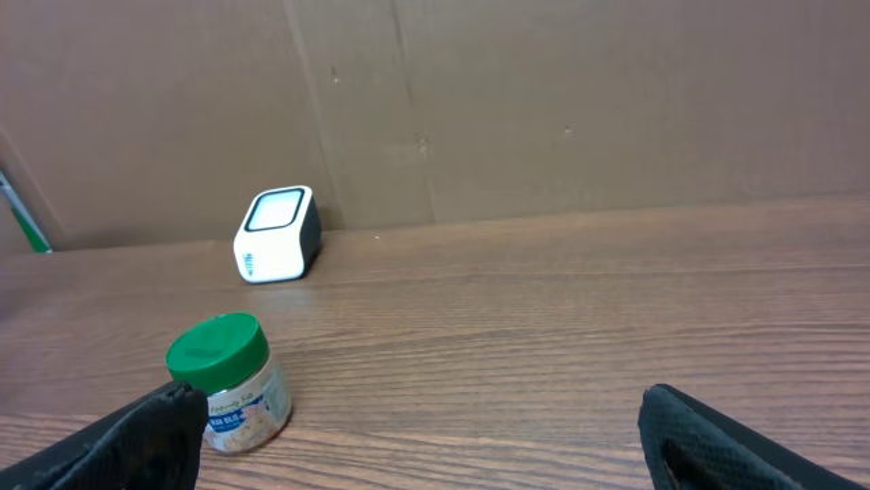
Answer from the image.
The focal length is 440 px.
**Question:** does the jar fall within 0.1 m of gripper tips
**Answer:** No.

